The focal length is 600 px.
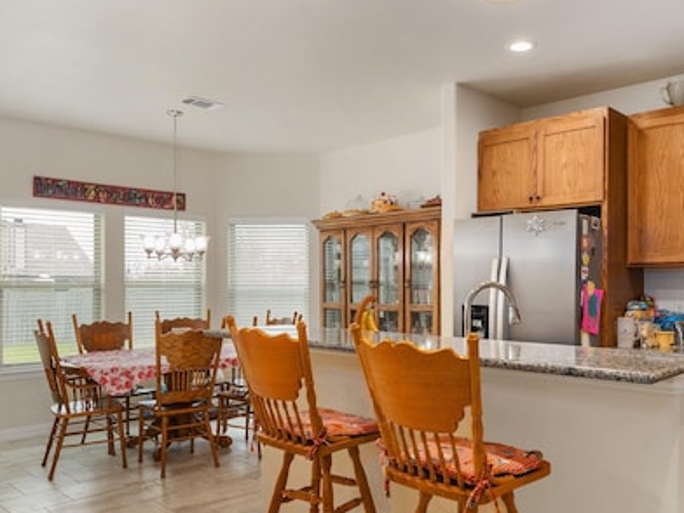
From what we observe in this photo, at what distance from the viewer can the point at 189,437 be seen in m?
4.53

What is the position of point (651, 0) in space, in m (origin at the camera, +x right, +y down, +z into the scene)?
(1.48, -1.22, 2.86)

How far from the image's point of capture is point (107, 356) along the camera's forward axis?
15.4 feet

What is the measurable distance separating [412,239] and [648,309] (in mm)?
1866

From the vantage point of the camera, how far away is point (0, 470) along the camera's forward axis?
4268 millimetres

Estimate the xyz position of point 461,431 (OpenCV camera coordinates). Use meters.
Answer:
(0.42, 0.62, 2.07)

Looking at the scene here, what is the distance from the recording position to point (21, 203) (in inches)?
212

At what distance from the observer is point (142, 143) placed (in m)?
6.13

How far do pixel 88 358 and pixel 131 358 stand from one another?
318 mm

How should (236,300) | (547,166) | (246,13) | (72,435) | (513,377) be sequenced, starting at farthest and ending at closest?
1. (236,300)
2. (72,435)
3. (547,166)
4. (246,13)
5. (513,377)

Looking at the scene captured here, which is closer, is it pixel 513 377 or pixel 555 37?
pixel 513 377

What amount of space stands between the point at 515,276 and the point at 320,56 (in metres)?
1.79

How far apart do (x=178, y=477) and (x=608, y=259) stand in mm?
3115

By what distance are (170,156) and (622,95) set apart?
427cm

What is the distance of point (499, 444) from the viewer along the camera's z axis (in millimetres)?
1864

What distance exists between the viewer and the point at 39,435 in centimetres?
529

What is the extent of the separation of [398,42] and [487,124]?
46.5 inches

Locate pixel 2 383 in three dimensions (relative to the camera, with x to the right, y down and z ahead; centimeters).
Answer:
(-279, 106, 517)

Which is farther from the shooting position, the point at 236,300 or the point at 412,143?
the point at 236,300

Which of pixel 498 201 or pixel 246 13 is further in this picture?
pixel 498 201

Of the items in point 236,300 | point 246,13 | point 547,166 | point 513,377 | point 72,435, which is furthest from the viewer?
point 236,300

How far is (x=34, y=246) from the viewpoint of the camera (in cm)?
550

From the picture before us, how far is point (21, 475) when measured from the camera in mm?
4135
